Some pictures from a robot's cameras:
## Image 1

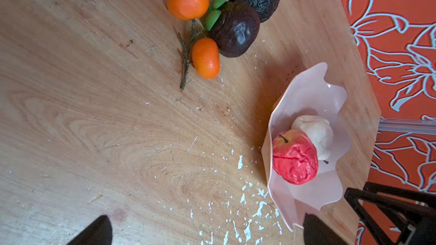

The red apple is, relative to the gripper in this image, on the right.
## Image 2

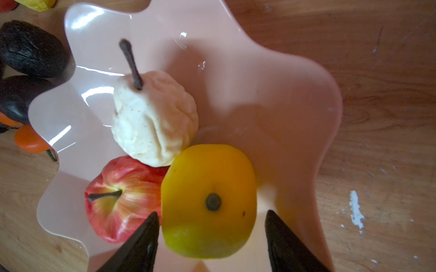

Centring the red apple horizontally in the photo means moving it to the right.
